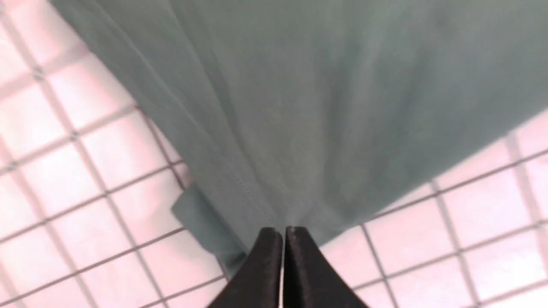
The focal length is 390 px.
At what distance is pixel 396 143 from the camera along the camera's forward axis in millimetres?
224

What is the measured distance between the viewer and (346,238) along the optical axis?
9.42 inches

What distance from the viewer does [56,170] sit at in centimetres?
24.5

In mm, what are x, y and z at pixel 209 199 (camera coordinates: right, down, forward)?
(-40, 25, 236)

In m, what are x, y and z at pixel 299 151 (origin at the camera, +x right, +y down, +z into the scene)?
(0.014, -0.004, 0.229)

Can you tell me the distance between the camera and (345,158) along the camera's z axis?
0.228 meters

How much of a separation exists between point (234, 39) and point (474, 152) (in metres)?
0.151

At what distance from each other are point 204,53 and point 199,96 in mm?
24

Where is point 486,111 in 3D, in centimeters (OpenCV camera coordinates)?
(11.7, -2.7, 21.6)

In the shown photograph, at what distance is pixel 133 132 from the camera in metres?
0.235

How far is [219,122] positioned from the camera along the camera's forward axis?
0.753 ft

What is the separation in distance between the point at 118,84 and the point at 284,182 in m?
0.113

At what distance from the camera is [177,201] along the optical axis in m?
0.240

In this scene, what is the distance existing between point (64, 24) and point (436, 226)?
9.72 inches

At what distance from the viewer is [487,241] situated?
0.763 feet

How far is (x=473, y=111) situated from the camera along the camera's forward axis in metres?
0.216

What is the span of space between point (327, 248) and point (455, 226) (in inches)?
3.03

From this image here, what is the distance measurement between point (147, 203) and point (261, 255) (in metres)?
0.169
